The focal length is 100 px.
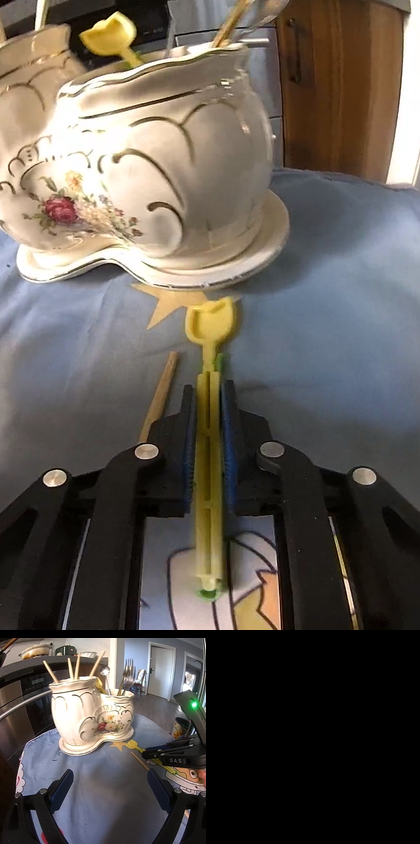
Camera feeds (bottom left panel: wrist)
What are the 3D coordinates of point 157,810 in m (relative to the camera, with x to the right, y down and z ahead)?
(0.084, 0.109, 0.114)

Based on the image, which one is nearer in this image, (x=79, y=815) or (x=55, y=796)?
(x=55, y=796)

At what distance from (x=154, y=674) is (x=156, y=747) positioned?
12.194 ft

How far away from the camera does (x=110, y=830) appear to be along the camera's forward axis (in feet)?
0.322

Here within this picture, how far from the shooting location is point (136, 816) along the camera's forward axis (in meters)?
0.113

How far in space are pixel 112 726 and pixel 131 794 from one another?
0.426 feet

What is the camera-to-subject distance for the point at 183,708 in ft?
0.309

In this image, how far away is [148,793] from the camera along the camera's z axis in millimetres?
141

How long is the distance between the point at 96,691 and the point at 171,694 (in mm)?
3679

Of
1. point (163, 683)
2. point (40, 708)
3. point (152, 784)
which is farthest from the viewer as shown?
point (163, 683)

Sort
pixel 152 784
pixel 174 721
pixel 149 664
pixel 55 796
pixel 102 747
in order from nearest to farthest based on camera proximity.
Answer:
pixel 55 796 → pixel 152 784 → pixel 102 747 → pixel 174 721 → pixel 149 664

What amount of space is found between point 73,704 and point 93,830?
0.597 ft

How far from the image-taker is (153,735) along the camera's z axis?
10.76 inches

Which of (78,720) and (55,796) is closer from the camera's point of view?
(55,796)

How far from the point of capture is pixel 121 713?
183mm

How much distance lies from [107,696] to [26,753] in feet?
0.753

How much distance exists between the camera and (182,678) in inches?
80.86

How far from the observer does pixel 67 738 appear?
0.180m

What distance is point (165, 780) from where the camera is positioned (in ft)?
0.254

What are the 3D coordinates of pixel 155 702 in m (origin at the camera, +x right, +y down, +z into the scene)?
(1.424, -1.075, 2.381)

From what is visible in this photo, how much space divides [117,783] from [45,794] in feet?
0.409

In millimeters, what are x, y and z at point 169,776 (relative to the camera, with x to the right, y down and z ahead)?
(132, 71, 163)

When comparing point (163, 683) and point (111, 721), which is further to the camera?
point (163, 683)
